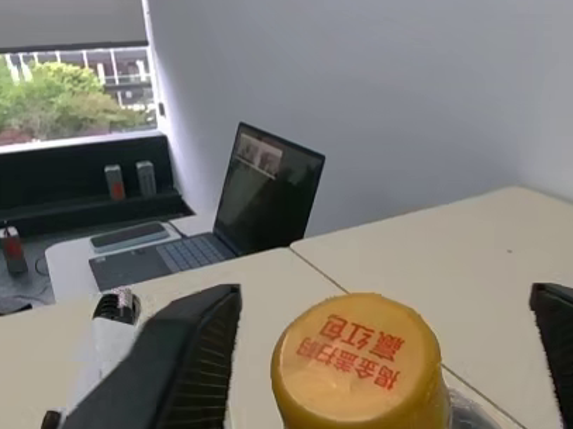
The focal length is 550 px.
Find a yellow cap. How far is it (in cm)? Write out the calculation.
Position in the image: (356, 379)
Endpoints: (278, 405), (441, 380)
Size in the image = √((441 − 278)² + (405 − 380)²) = 165 px
Real size ≈ 2.4 cm
Distance from the camera = focal length × real size / size in the image = 550 × 2.4 / 165 = 8.0 cm
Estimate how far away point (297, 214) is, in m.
0.796
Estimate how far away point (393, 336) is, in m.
0.085
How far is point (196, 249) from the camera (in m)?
0.894
